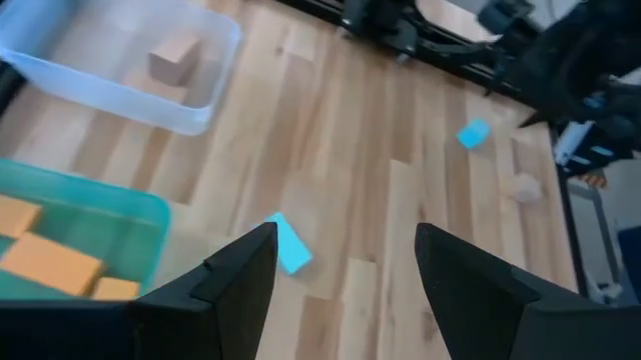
[request] Would a 9.9 cm advance of the TCP along its approach vector fall short of the teal block at <288, 245>?
[reply] Yep
[request] How far apart sideways are the gripper tips and the teal block at <288, 245>, and in what direction?
[reply] 4.6 cm left
[request] In camera terms, does the TCP go up or down to point at the teal block at <288, 245>?
[reply] Down
